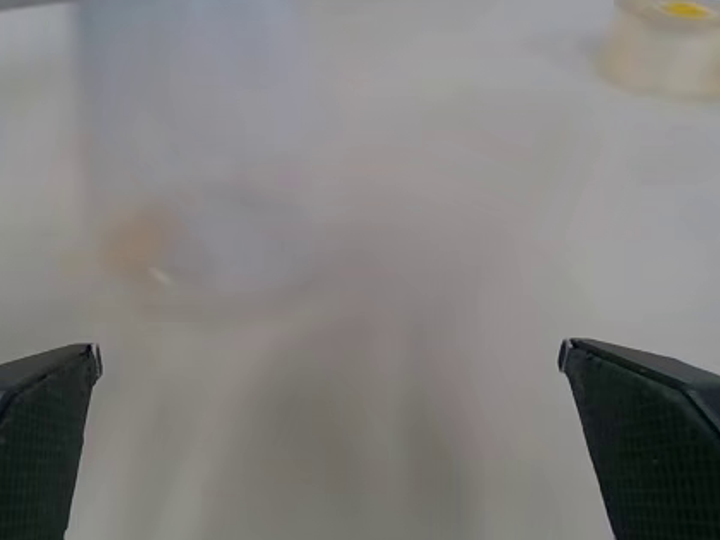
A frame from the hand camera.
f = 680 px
Estimate how far point (71, 360) lies from point (192, 510) in the physical scene. [millimetres]
about 122 mm

I want to know how far point (71, 360) is from the camera. [millimetres]
about 88 mm

Depth estimate for point (614, 455), please. [millimetres]
about 90 mm

Give me the depth of point (192, 510). [millimetres]
about 194 mm

From where this photo was taken, how far away is point (664, 523) in millimetres?
about 77 mm

Could you tell me how far apart point (614, 456) and point (664, 523) really are in millimetres?
about 14 mm

